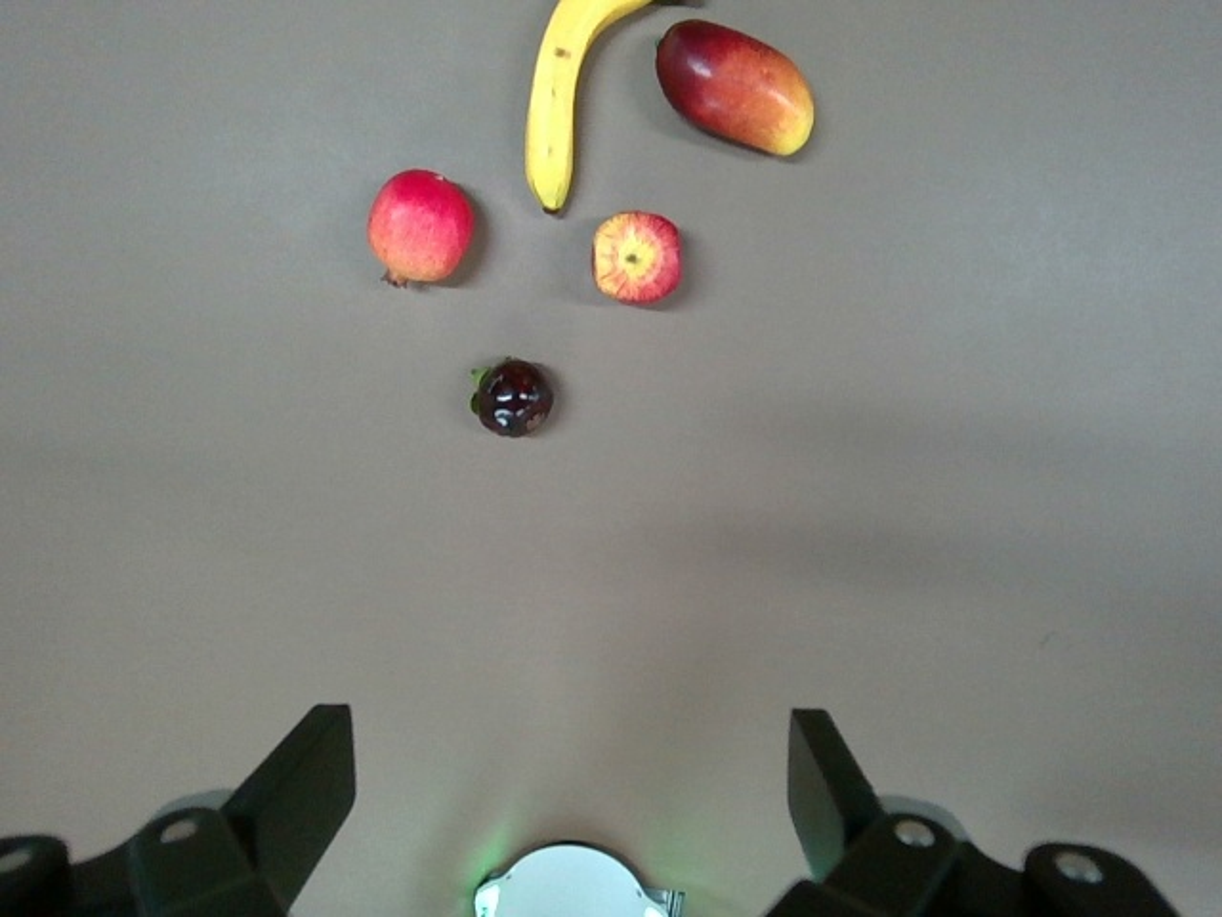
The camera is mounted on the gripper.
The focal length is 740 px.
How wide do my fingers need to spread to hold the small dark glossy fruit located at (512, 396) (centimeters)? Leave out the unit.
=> 6.0
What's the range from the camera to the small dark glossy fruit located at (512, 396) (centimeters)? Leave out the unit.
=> 56.4
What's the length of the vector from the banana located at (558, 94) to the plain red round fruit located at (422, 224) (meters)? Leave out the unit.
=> 0.133
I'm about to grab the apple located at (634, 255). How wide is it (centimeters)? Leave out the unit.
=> 6.4
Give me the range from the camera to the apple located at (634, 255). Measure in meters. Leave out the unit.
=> 0.523
